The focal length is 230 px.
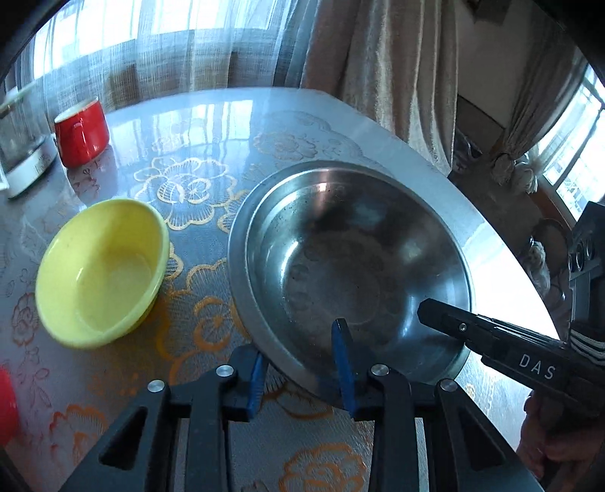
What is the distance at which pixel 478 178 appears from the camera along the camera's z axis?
1435mm

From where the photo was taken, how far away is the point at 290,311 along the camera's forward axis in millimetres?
160

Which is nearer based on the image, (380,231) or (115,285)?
(115,285)

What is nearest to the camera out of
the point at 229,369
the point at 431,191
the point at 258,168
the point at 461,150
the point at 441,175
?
the point at 229,369

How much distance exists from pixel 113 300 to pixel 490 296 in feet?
1.322

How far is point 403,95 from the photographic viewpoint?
2.031 ft

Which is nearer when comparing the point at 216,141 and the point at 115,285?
the point at 115,285

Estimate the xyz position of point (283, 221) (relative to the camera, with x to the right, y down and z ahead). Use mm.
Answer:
(-13, -30, 161)

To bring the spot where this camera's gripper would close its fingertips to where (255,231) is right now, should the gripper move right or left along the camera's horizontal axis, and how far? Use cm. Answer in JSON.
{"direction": "left", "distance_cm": 2.6}

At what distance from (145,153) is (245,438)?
341mm

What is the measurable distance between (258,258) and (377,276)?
0.106 m

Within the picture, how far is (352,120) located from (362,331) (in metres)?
0.474

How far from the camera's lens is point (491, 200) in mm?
1405

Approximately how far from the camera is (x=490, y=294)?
0.230m

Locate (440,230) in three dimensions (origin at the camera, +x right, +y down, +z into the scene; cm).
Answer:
(11.6, -2.7, 16.7)

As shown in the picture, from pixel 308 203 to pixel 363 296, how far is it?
0.280ft

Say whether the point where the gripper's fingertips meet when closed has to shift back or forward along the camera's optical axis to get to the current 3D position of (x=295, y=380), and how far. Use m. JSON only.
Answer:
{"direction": "back", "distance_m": 0.043}

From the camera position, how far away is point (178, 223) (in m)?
0.187

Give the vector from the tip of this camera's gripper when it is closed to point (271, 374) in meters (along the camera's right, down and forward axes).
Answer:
(-0.019, 0.037, 0.006)

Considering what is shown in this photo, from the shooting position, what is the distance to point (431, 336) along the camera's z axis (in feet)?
0.487

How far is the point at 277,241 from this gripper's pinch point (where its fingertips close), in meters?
0.063

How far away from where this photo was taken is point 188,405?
0.061m

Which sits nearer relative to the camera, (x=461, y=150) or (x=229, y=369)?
(x=229, y=369)

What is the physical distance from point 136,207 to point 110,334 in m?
0.097

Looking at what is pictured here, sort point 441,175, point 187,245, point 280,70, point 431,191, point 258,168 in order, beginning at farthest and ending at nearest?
point 280,70 → point 441,175 → point 431,191 → point 258,168 → point 187,245

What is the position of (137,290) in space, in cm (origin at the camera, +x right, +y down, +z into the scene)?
(-12.0, 2.0, 13.9)

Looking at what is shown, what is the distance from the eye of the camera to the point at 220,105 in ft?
1.203
